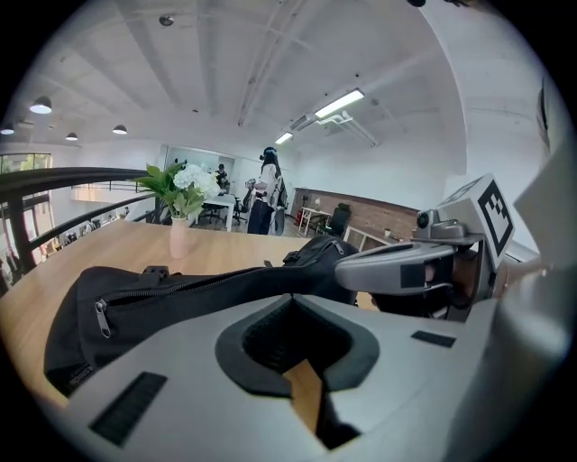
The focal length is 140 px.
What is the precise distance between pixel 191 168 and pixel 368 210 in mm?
3380

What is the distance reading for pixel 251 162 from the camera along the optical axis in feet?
16.44

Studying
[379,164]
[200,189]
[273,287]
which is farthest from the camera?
[379,164]

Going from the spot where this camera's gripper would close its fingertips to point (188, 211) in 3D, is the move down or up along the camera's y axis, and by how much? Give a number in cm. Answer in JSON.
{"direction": "up", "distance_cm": 10.3}

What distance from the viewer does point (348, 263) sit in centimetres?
10.7

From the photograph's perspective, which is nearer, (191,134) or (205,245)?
(205,245)

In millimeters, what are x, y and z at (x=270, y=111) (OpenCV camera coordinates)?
(-524, -3485, 3279)

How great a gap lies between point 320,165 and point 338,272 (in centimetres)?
482.9

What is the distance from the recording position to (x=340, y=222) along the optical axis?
11.344 ft

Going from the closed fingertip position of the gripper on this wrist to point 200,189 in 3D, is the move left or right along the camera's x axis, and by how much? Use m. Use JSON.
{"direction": "left", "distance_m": 0.231}

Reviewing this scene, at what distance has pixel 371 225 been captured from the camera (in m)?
2.82

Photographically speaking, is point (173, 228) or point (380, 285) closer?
point (380, 285)

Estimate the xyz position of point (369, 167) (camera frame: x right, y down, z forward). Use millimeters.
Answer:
(1918, -1464, 2802)

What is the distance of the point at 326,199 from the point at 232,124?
453.6 cm

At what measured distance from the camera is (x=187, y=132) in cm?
362.1

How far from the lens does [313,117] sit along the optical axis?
2.45 metres

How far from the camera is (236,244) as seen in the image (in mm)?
562

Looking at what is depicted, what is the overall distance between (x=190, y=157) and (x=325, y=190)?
5.11 m

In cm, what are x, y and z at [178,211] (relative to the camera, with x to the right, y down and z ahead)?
(-31.5, -4.9, 32.8)

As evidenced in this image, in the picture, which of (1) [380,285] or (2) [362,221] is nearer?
(1) [380,285]

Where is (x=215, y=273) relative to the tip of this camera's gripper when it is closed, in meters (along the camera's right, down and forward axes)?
(-0.215, 0.074, 0.236)

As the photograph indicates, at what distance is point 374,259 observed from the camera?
99mm

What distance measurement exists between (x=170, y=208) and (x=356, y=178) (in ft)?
12.10

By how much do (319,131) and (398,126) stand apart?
217.5 centimetres

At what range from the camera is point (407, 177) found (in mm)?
2055

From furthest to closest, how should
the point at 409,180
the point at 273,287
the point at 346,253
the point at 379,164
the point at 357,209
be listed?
the point at 357,209, the point at 379,164, the point at 409,180, the point at 346,253, the point at 273,287

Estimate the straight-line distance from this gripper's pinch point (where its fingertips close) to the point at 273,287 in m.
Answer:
0.05
